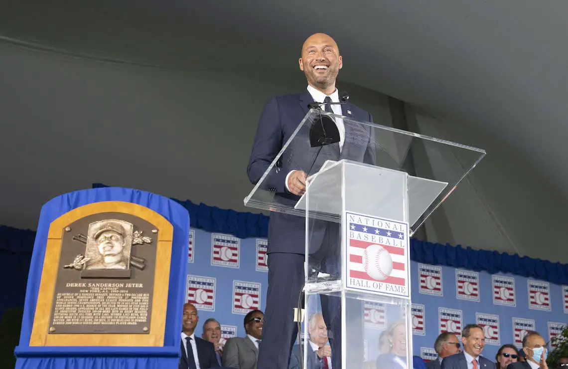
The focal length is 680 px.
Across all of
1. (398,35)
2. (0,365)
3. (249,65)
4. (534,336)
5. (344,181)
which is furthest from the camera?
(249,65)

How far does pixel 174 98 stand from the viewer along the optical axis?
21.7 ft

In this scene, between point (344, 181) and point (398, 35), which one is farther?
point (398, 35)

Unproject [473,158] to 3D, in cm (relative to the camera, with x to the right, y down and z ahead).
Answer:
(50, -7, 181)

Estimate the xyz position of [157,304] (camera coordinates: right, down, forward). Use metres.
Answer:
(-0.32, 0.31, 1.75)

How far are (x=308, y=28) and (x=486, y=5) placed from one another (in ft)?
5.21

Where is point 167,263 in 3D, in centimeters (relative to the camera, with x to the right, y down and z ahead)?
(-31, 21, 180)

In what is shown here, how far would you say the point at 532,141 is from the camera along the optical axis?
6.57 metres

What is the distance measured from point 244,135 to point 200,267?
168cm

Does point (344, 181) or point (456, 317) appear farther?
point (456, 317)

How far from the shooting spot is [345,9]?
227 inches

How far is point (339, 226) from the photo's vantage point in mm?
1554

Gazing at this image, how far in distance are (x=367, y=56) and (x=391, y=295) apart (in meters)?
5.16

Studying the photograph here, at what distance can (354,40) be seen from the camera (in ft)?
20.3

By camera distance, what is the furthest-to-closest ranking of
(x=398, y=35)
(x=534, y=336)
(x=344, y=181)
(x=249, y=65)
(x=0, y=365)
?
(x=249, y=65) → (x=398, y=35) → (x=534, y=336) → (x=0, y=365) → (x=344, y=181)

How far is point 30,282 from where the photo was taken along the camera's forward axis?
1.79m

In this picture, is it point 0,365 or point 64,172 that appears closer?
point 0,365

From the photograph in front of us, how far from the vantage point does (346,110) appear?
2.04m

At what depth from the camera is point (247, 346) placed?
4.87 meters

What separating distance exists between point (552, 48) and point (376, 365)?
469 cm

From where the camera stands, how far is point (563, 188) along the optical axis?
6.89 metres

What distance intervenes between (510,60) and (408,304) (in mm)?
4668

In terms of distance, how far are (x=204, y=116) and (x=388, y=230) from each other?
17.2 feet
